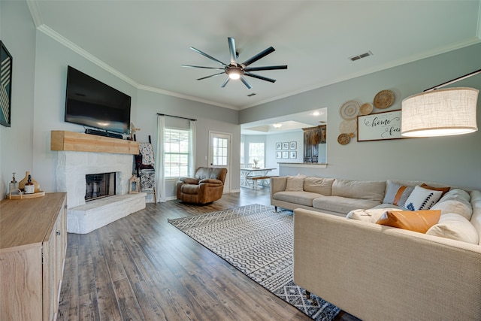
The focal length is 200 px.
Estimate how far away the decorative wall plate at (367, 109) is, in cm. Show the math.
Endpoints: (359, 108), (373, 108)
Real size ≈ 28.3 cm
Size in the image = 373 - 359 = 14 px
Depth = focal length · real size / size in the image = 200 · 28.3 / 14 = 404.3 cm
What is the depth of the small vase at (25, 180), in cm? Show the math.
Endpoints: (18, 186), (40, 186)
Real size ≈ 22.9 cm
Size in the image = 40 - 18 = 22 px
Depth = focal length · real size / size in the image = 200 · 22.9 / 22 = 208.2 cm
